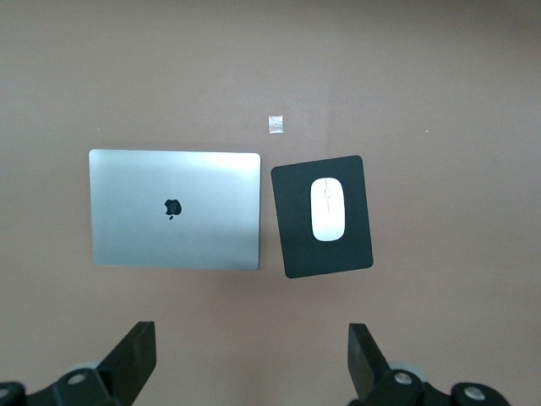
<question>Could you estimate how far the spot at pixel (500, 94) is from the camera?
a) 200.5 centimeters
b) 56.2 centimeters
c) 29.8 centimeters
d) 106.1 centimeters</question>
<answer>b) 56.2 centimeters</answer>
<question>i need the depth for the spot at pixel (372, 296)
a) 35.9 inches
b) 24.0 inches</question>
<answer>b) 24.0 inches</answer>
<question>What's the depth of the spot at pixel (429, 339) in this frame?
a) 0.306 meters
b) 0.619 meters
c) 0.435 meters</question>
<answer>b) 0.619 meters</answer>
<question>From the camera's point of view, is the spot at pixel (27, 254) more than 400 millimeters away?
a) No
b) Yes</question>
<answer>b) Yes</answer>
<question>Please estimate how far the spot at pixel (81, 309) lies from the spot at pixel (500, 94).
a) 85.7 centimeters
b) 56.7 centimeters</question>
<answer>a) 85.7 centimeters</answer>
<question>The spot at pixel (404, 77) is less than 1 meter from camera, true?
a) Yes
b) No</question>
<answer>a) Yes</answer>
